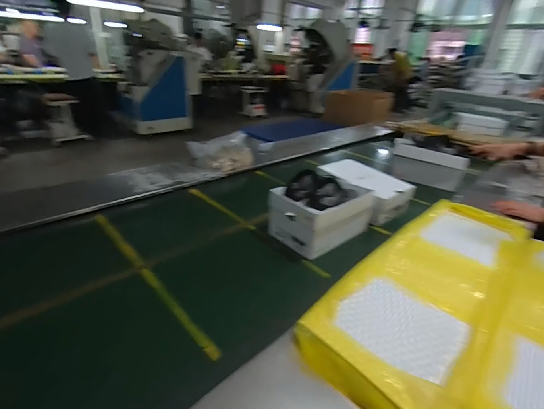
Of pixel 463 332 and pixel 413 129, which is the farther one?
pixel 413 129

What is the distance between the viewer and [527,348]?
0.55 m

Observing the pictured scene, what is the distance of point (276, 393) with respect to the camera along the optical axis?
48.2cm

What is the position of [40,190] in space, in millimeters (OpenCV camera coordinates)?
(-946, -58, 1203)

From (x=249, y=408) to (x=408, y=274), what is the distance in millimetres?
506

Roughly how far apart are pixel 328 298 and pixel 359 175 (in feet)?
2.30

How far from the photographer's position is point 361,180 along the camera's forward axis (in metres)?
1.20

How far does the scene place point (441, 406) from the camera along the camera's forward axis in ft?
1.47

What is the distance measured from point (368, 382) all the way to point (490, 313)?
369 mm

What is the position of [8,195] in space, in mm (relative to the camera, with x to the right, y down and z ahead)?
(-982, -35, 1096)

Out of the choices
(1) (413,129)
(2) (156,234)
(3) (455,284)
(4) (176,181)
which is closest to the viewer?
(3) (455,284)

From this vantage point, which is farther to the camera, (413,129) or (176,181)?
(413,129)

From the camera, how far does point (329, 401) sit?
0.47 m

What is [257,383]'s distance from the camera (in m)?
0.49

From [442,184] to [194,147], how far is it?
48.54 inches

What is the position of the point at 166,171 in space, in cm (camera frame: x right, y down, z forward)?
(-48.9, -15.2, 136.7)

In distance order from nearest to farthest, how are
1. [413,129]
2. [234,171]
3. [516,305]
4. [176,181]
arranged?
[516,305]
[176,181]
[234,171]
[413,129]

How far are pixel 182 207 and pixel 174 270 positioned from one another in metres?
0.38

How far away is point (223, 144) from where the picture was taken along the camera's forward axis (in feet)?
4.72

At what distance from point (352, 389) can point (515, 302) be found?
450 millimetres

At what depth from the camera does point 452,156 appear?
1382 mm

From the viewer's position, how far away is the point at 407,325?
588 mm

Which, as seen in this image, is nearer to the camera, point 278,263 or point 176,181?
point 278,263
